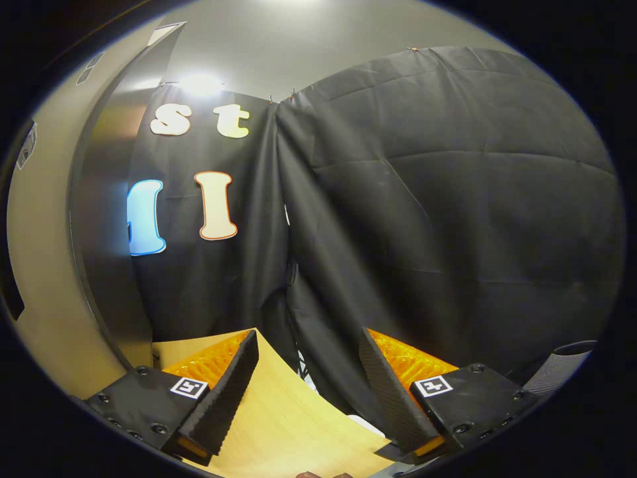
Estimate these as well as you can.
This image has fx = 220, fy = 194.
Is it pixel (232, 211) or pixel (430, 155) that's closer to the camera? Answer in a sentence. Out of pixel (232, 211) and pixel (430, 155), closest to the camera is pixel (430, 155).
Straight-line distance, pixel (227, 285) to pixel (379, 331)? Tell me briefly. The estimated distance from pixel (379, 331) to pixel (227, 285) is 61.4 centimetres.
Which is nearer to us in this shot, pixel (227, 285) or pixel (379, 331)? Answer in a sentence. Of pixel (227, 285) and pixel (379, 331), nearest the camera position is pixel (379, 331).
